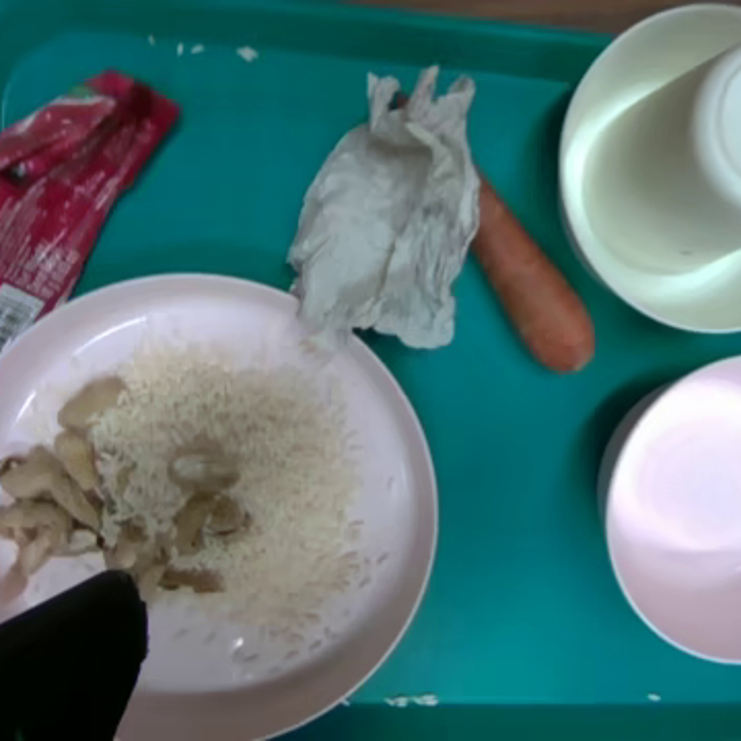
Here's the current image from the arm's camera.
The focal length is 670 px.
For the fingers to line up with the teal tray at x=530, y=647, the hand should shift 0.029 m to the right.
The round white plate at x=208, y=696 sits 0.224 m from the gripper's fingertips.
Only counting the approach direction, the teal tray is forward of the fingertip plane by 0.140 m.
